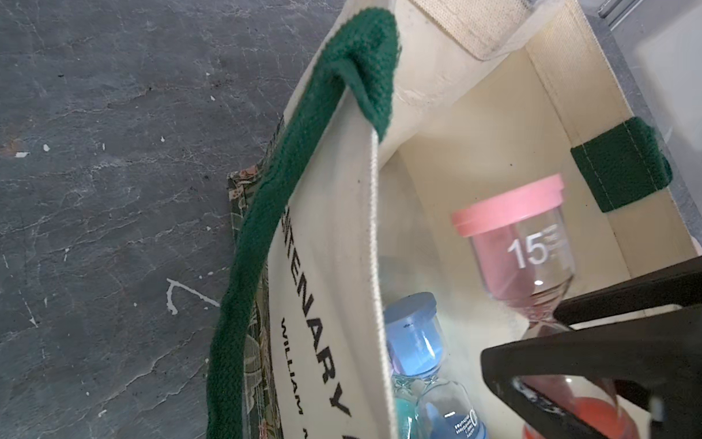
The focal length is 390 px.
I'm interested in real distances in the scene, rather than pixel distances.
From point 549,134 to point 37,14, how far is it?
39.1 centimetres

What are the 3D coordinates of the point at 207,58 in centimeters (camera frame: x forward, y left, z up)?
(38.5, 12.7, 13.4)

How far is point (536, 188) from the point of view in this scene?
0.136 meters

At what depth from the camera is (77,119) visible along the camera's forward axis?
324 mm

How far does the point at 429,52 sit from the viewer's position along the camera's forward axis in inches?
6.96

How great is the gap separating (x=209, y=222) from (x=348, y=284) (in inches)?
9.97

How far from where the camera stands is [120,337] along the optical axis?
0.272 meters

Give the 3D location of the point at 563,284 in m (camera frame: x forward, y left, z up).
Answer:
(0.137, -0.081, -0.023)

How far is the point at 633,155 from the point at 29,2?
0.441 metres

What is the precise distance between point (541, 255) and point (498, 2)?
0.103 m

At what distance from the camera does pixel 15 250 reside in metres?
0.276

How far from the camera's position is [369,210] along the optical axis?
0.090 metres

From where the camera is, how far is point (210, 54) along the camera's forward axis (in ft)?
1.275

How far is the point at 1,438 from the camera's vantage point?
23.4 centimetres

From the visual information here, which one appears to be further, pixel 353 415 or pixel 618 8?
pixel 618 8

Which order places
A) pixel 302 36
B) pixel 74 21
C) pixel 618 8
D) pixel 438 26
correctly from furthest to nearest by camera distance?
pixel 618 8, pixel 302 36, pixel 74 21, pixel 438 26

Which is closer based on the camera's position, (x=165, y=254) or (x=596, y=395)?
(x=596, y=395)

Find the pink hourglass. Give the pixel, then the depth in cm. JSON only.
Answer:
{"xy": [525, 240], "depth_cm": 13.8}

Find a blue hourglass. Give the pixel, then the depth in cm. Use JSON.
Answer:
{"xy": [447, 420], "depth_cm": 24.1}
